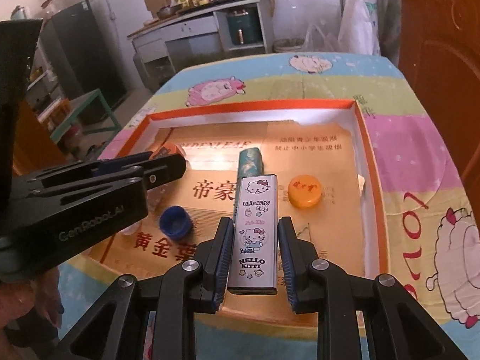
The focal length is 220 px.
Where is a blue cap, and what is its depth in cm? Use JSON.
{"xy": [176, 224], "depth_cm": 19.0}
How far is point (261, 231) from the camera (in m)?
0.114
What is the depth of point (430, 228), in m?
0.144
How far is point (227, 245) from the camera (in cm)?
9.8
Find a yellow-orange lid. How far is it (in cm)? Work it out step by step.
Location: (305, 189)
Edges: (304, 174), (304, 208)
Size in the image = 208 - 174 = 34 px
Actual size ~ 3.0 cm
Distance from the camera = focal length * actual size / size in the image = 220 * 3.0 / 34 = 19.4 cm
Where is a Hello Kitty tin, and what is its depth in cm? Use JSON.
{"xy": [252, 275], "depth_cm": 9.8}
